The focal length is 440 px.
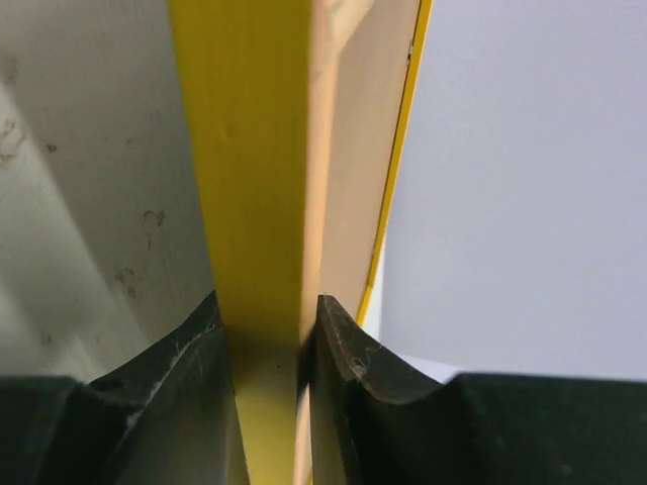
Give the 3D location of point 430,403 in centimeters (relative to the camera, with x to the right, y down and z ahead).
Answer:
(0.9, 1.4, 3.9)

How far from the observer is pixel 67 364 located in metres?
0.118

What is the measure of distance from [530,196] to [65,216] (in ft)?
2.367

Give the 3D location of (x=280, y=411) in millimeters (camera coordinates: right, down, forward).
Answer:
(-12, 46, 119)

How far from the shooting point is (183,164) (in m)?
0.161

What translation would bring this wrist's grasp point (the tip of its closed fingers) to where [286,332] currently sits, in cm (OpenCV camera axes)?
(1.0, 0.2, -5.1)

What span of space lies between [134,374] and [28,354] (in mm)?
54

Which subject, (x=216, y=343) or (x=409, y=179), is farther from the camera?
(x=409, y=179)

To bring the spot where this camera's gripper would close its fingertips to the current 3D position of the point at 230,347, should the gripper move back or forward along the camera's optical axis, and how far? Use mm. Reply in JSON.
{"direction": "back", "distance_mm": 44}

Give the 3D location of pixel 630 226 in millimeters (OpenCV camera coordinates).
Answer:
(454, -23, 695)

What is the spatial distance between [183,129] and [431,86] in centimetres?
58.3

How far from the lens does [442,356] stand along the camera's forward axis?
95.4 cm

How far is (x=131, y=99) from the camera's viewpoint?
0.129 meters

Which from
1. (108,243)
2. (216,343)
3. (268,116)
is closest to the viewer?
(268,116)

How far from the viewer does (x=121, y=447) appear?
0.145 ft

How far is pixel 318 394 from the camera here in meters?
0.098

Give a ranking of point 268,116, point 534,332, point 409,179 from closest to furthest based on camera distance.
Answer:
point 268,116 → point 409,179 → point 534,332

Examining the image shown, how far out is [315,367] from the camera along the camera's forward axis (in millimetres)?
102

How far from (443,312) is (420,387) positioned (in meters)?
0.855

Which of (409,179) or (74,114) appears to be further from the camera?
(409,179)

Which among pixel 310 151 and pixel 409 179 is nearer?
pixel 310 151

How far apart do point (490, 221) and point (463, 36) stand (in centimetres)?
29.7

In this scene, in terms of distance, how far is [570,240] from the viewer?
2.409 ft

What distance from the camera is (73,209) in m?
0.113

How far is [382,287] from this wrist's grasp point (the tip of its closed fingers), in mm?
772

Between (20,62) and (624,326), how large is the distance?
92.5 cm

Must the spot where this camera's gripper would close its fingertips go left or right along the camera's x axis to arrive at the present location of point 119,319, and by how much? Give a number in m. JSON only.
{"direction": "left", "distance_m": 0.049}
